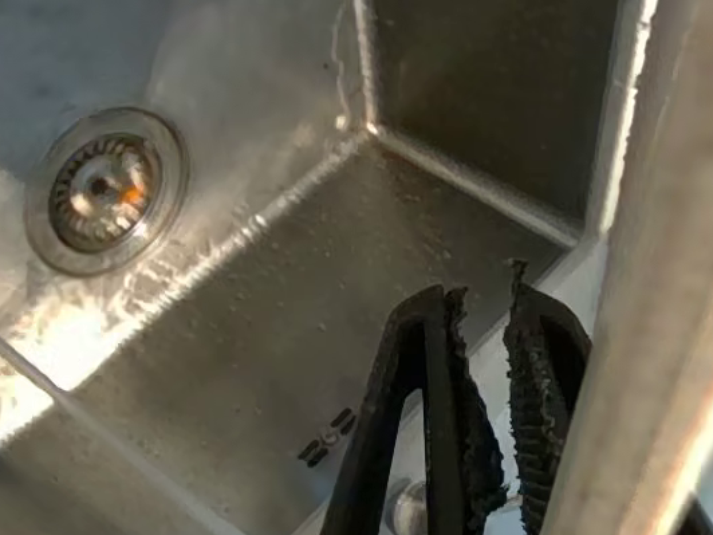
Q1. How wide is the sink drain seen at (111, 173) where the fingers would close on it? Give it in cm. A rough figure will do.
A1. 11 centimeters

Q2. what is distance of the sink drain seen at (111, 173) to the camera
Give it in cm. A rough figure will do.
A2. 54 centimeters

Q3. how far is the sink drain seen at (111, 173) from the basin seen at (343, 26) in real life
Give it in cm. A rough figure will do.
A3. 21 centimeters

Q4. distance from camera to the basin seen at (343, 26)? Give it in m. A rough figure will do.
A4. 0.63 meters

